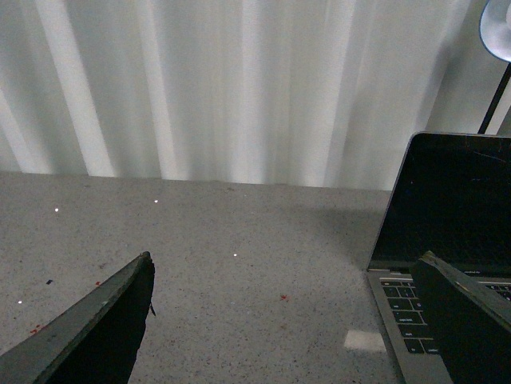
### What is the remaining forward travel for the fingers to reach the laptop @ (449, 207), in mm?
235 mm along the approach axis.

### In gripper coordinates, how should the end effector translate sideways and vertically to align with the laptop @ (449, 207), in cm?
It's 21.8 cm right and 12.6 cm down.

